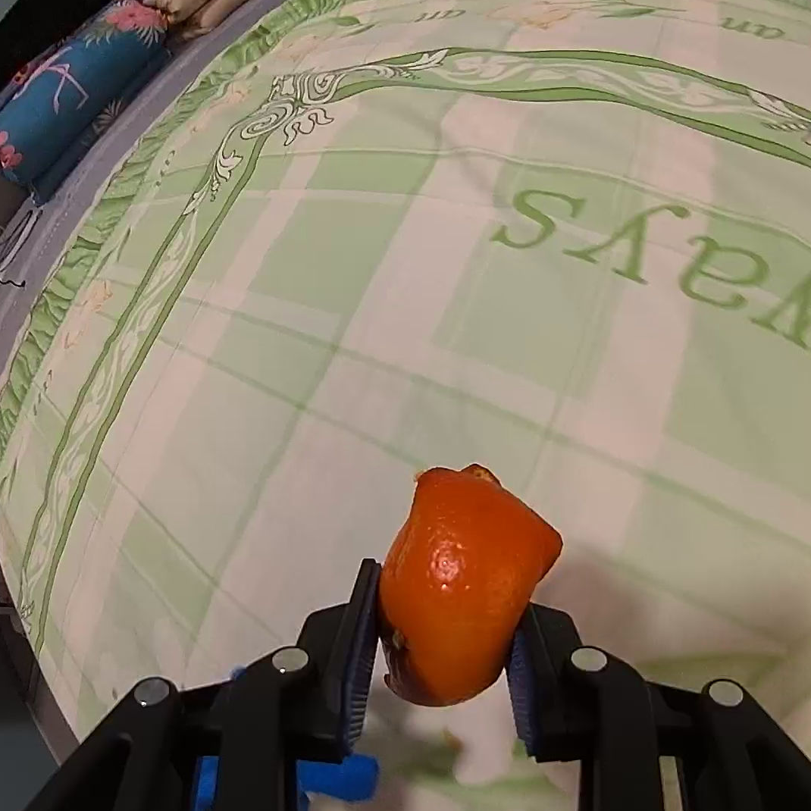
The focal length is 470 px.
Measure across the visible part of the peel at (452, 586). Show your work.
Actual size ≈ 3.3 cm
Opposite edges: (382, 564), (526, 609)
Apparent size = √((526 - 382)² + (609 - 564)²) = 151 px
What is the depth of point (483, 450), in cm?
24.1
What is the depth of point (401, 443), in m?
0.258
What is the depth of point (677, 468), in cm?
20.2
